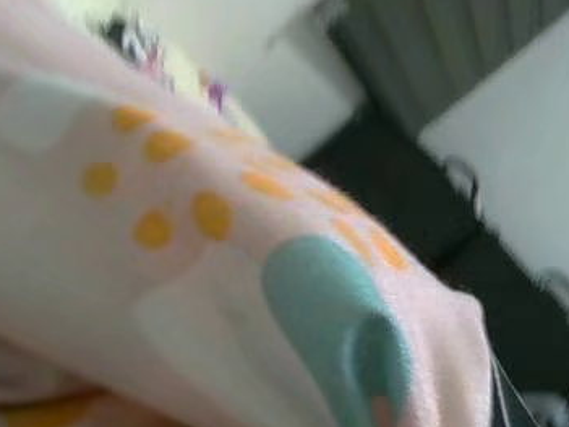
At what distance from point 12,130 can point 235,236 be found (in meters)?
0.04

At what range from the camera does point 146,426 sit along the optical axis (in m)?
0.09

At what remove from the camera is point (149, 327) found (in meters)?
0.08

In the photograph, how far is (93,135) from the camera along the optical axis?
9.2cm

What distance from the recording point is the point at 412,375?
65 millimetres

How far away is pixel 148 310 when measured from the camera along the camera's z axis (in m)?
0.08

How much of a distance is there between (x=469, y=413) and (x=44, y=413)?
0.06 meters

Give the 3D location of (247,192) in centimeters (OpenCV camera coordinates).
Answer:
(-0.4, -0.2, 7.8)

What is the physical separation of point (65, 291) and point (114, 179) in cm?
1.6

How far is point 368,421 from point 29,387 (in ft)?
0.17

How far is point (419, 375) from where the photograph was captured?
67 millimetres

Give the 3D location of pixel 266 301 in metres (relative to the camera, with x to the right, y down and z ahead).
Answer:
(-0.002, 0.009, 0.070)

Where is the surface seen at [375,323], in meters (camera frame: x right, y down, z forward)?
(0.009, 0.011, 0.066)

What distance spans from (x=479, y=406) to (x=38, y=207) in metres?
0.06

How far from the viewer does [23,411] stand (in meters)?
0.09

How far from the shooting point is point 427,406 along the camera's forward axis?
0.07 m

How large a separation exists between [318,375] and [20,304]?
0.05 meters

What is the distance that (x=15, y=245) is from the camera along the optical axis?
0.297 feet
